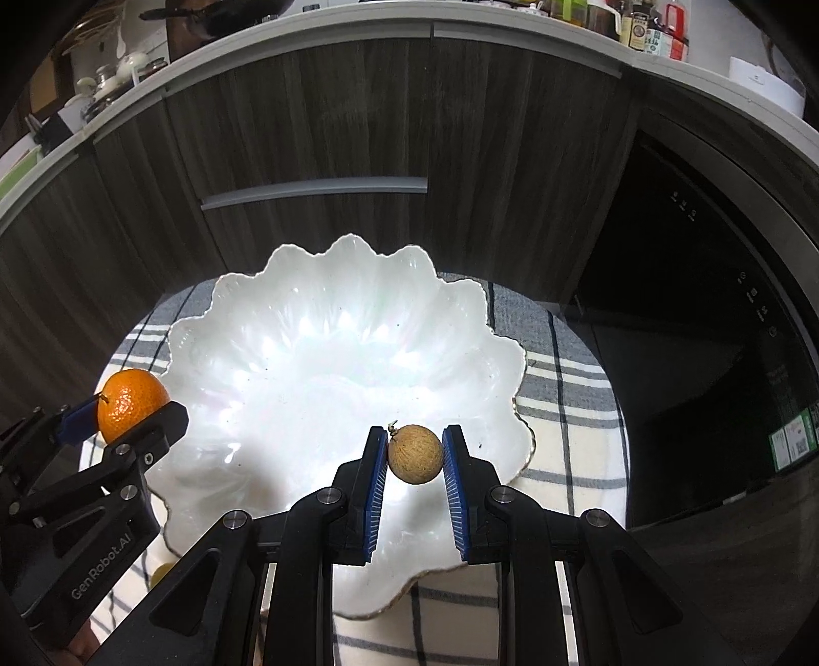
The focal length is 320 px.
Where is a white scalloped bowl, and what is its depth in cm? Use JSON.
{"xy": [314, 350], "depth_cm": 27.7}
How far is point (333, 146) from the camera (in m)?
0.53
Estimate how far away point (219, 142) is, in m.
0.49
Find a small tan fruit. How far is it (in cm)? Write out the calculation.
Position in the image: (413, 452)
Edge pixels: (414, 484), (415, 424)
Apparent size = sqrt((415 - 414)^2 + (484 - 424)^2) = 60 px
Actual size ≈ 2.2 cm
Distance = focal length * actual size / apparent size = 320 * 2.2 / 60 = 11.7 cm
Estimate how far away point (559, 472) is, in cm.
21.9
